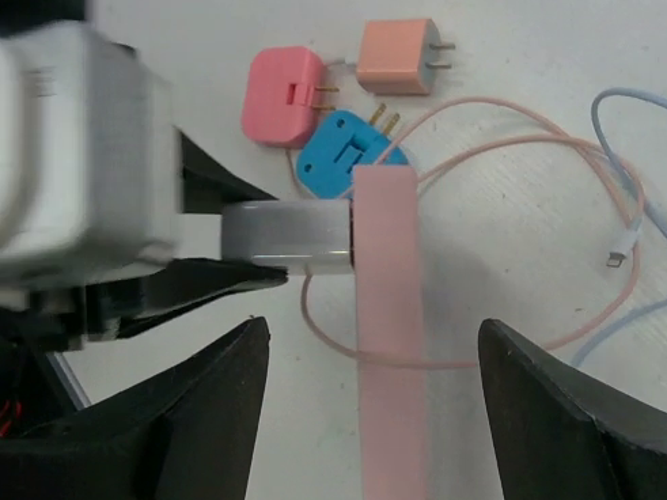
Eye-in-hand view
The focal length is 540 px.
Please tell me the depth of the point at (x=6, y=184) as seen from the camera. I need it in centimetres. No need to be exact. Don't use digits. Eight centimetres
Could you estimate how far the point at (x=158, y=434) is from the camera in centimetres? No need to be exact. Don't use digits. Eight centimetres
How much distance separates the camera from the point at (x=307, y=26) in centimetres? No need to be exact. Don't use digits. Thirty-nine centimetres
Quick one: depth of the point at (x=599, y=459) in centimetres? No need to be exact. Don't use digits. Seven centimetres
